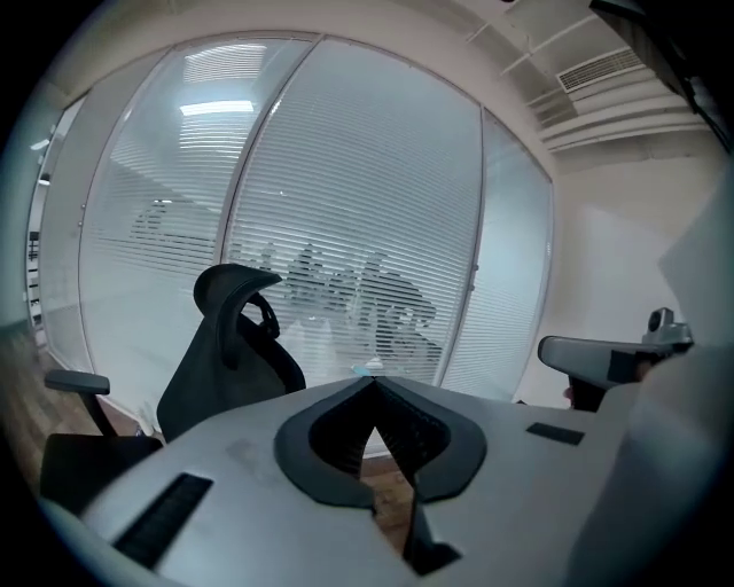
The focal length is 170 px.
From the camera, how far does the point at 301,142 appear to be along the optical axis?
0.494m

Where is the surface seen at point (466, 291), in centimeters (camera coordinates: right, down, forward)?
(48.3, -0.7, 80.1)

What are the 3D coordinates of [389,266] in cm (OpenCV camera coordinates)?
(7.7, -10.4, 66.9)

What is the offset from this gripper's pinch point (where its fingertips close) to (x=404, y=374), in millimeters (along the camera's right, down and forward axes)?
(156, 333, 659)

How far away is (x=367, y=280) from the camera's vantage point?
651mm

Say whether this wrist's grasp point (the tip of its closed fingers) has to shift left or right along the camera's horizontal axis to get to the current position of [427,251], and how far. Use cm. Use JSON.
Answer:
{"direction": "right", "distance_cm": 23.8}

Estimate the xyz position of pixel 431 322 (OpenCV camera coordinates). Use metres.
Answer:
(0.287, 0.137, 0.768)

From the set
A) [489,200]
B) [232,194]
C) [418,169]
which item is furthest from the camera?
[489,200]

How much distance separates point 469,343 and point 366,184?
0.932 m

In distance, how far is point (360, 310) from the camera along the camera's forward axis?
0.660 meters

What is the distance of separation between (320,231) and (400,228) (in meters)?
0.310

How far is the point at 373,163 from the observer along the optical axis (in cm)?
58.5

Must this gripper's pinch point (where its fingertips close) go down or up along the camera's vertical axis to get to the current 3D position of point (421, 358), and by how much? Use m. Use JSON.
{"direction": "down", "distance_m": 0.260}

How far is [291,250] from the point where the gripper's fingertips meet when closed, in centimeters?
55.9

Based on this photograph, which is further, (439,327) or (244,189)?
(439,327)

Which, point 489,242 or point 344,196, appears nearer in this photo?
point 344,196

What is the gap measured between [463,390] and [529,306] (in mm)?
797

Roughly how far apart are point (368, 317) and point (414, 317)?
209 millimetres

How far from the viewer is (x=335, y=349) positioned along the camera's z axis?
2.137ft

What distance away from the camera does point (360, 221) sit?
1.999 ft

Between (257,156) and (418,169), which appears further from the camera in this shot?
(418,169)

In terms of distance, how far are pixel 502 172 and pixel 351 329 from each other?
1287mm

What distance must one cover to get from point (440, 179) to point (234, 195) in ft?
2.770

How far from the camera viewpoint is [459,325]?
0.815m

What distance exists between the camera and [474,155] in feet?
2.356

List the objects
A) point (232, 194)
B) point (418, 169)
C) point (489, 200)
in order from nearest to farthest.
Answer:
1. point (232, 194)
2. point (418, 169)
3. point (489, 200)

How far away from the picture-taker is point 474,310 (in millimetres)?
831
